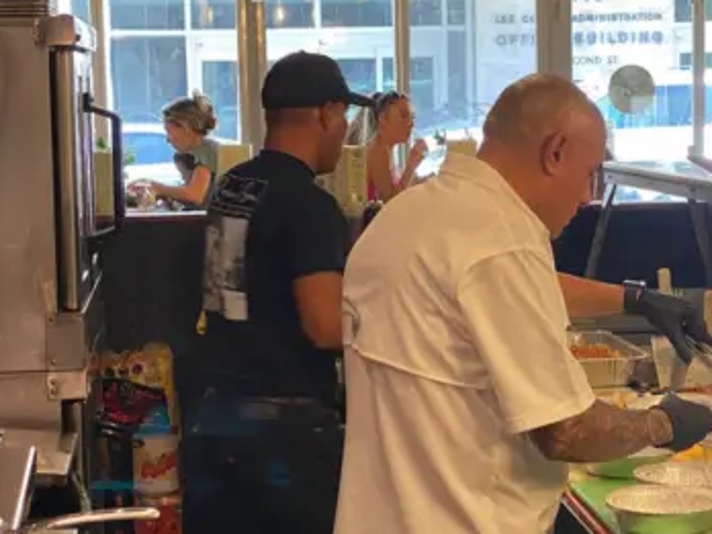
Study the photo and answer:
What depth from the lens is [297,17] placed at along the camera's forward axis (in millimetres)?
9483

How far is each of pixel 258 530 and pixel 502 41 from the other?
627 centimetres

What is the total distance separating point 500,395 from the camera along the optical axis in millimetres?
2190

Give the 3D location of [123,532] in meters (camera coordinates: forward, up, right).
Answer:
(3.95, -0.69, -0.61)

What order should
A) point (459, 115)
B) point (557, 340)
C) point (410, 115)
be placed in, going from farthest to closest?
point (459, 115), point (410, 115), point (557, 340)

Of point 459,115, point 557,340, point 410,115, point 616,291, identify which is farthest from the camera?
point 459,115

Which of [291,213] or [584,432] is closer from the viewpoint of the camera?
[584,432]

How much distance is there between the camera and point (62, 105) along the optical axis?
3463mm

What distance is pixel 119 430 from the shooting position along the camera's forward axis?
4.15 meters

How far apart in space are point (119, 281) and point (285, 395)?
3.43ft

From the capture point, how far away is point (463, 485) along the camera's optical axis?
90.2 inches

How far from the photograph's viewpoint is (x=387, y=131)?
201 inches

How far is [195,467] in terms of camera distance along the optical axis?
429cm

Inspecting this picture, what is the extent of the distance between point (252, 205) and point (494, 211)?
1399mm

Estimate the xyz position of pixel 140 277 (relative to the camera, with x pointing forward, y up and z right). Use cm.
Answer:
(452, -3, -64)

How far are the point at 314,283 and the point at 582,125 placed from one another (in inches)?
47.1

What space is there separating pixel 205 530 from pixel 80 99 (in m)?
1.39

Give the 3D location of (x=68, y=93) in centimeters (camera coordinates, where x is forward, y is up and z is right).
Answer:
(346, 39, -65)

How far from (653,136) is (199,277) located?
5.78 meters

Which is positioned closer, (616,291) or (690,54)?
(616,291)

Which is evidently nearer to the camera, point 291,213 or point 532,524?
point 532,524

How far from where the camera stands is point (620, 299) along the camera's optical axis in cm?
339

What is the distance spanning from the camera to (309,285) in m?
3.43
